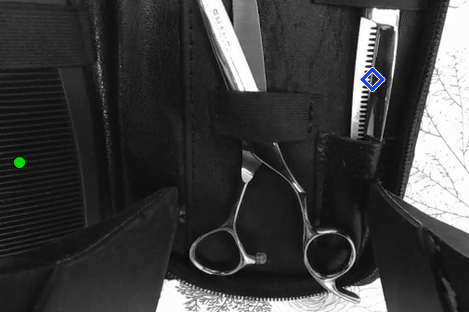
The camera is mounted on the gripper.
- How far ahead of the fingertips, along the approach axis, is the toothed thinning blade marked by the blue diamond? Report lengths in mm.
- 23 mm
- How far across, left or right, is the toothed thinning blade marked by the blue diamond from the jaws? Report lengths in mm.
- Right 37 mm
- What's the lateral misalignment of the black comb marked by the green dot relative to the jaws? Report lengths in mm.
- Left 85 mm
